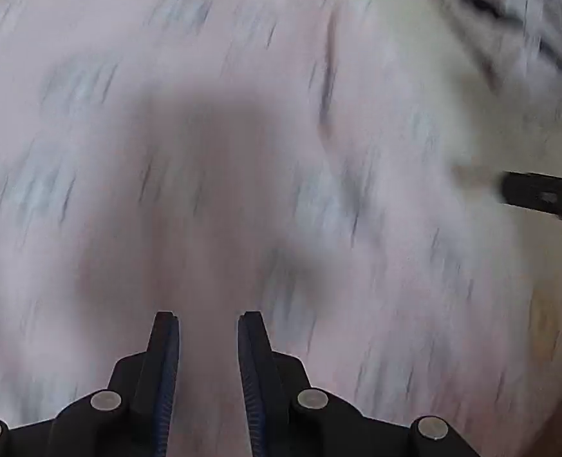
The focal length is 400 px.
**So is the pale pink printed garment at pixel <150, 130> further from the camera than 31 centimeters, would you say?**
No

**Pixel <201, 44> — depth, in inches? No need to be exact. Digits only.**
10

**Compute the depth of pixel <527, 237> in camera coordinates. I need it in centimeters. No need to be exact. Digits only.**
30

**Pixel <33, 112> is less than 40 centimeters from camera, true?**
Yes

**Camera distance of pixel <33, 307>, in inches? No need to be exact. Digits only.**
6

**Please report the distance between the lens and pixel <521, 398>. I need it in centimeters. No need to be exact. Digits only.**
25

